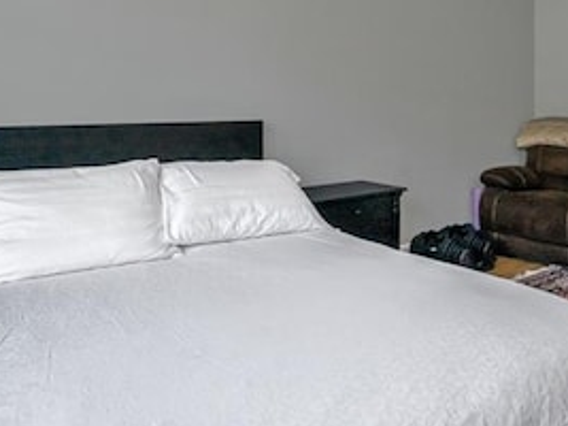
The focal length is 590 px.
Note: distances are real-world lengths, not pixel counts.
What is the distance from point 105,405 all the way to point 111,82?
2.01m

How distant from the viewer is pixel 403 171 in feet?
13.2

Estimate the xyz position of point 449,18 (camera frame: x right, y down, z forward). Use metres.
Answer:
(1.23, -1.44, 4.10)

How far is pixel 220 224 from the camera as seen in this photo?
2438mm

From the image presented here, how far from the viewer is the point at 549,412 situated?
4.00 feet

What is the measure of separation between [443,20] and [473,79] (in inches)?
21.8

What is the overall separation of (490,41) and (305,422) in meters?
4.07

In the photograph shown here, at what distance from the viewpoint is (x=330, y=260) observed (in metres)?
2.06

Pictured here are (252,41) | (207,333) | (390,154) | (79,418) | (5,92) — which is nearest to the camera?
(79,418)

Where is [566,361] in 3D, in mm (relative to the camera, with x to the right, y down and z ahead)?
(642, 331, 1307)

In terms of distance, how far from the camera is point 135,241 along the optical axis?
220cm

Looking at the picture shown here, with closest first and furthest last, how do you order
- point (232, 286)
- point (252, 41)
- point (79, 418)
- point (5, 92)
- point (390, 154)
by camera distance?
point (79, 418)
point (232, 286)
point (5, 92)
point (252, 41)
point (390, 154)

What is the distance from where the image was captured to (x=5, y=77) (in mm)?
2652

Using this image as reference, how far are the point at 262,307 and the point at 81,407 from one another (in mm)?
548

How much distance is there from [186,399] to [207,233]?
1.27m

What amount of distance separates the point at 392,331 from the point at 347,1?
2.72 meters

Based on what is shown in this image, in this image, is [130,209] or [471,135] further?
[471,135]

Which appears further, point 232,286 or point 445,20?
point 445,20

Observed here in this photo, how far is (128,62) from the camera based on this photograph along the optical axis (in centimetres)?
290

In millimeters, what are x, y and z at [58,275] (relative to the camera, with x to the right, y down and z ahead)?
(-694, 180, 2076)

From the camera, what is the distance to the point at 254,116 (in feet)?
10.9

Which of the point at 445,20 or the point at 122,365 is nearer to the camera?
the point at 122,365

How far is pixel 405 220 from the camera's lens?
409cm
